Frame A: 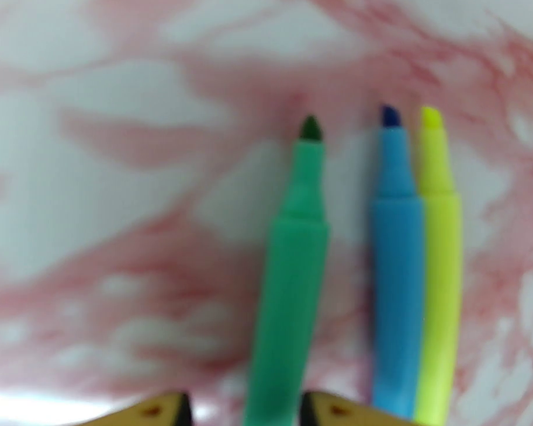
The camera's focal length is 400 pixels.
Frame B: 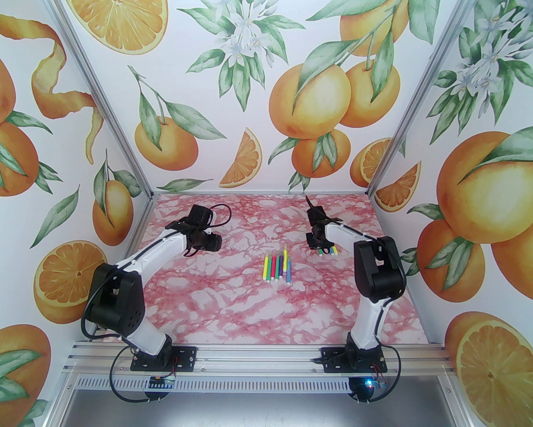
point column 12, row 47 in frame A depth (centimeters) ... 8.3
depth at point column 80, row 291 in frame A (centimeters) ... 9.5
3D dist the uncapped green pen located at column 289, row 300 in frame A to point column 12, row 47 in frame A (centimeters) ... 10.3
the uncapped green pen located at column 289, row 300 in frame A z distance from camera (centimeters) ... 9.6
